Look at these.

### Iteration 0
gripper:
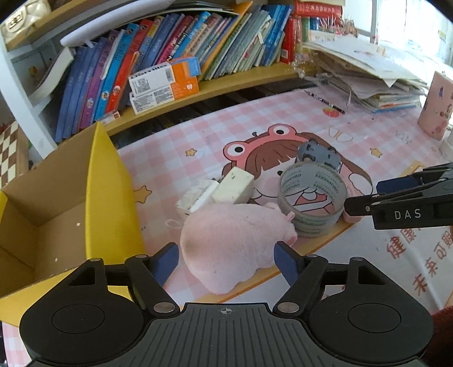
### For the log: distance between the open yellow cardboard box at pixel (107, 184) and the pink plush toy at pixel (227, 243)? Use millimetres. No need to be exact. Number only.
144

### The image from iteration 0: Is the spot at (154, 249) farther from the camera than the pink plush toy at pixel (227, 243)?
Yes

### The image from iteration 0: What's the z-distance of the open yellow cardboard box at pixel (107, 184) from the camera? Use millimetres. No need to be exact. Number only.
204


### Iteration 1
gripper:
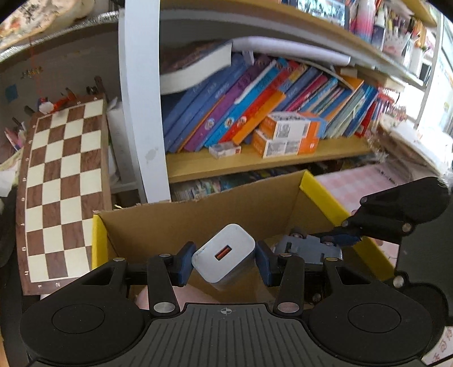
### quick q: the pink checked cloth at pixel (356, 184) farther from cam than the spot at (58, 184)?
Yes

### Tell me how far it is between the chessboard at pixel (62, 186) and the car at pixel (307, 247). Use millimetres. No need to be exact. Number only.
281

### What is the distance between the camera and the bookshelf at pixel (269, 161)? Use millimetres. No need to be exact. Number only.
400

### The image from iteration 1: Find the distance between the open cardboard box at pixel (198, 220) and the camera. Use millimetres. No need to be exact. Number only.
218

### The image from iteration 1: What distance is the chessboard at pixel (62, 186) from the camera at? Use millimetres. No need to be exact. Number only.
206

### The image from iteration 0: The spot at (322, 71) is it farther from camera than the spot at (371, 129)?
Yes

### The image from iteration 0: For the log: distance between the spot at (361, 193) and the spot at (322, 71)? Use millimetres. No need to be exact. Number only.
393

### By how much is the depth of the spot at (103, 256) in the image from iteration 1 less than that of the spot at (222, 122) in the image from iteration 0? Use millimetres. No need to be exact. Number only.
249

